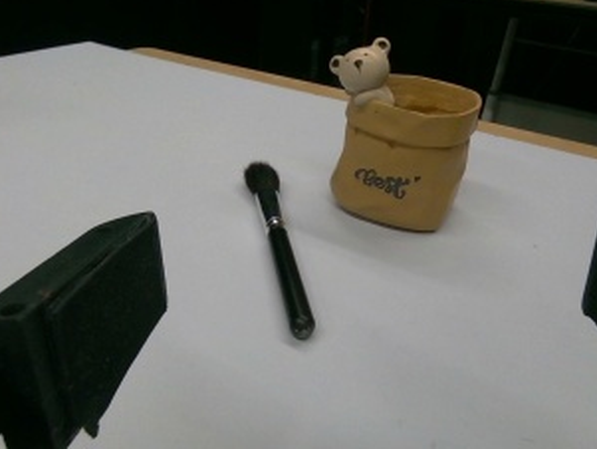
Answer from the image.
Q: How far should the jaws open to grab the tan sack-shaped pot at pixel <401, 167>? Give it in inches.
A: About 2.9 in.
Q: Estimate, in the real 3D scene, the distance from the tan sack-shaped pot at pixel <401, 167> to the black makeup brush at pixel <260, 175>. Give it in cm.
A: About 9.9 cm.
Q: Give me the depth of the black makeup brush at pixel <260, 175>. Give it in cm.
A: About 29.0 cm.
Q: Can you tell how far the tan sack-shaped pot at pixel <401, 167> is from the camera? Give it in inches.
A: About 9.6 in.
